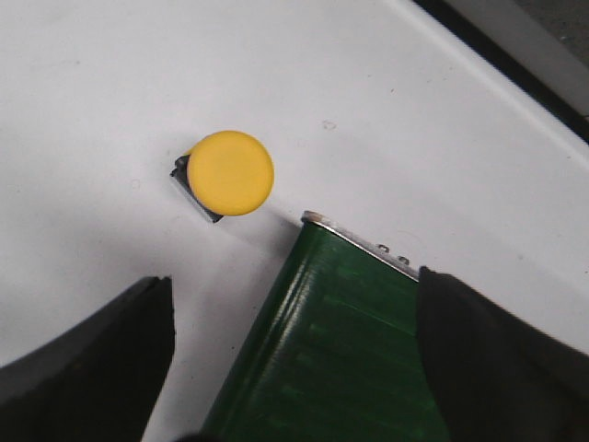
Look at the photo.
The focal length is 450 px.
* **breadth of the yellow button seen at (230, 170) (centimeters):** 4
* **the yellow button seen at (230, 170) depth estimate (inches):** 8
